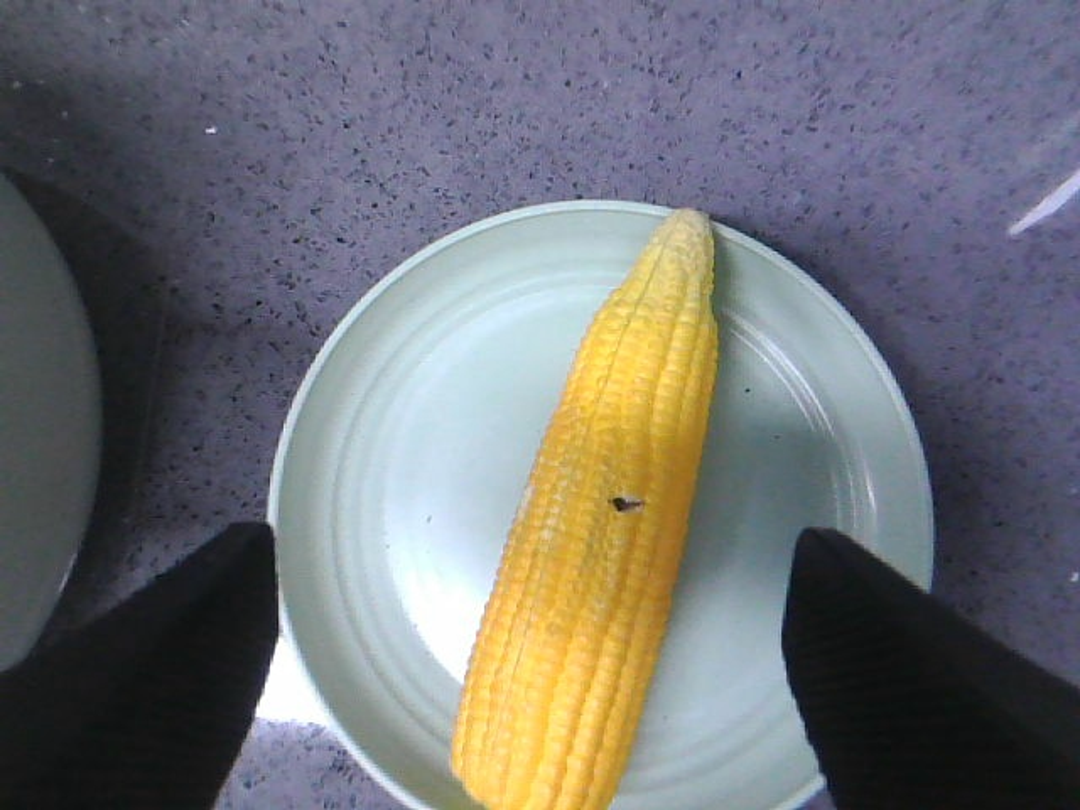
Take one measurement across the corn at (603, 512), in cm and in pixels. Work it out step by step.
Real size ≈ 4.6 cm
Opposite edges: (526, 490), (685, 536)
Size in the image = √((685 − 526)² + (536 − 490)²) = 166 px
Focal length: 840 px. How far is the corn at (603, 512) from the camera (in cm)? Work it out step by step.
Distance from the camera = focal length × real size ÷ size in the image = 840 × 4.6 ÷ 166 = 23.3 cm
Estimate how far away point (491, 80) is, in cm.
30.2
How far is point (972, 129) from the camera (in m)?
0.29
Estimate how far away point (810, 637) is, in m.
0.11
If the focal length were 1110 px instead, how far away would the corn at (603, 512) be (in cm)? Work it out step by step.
Distance from the camera = focal length × real size ÷ size in the image = 1110 × 4.6 ÷ 166 = 30.8 cm
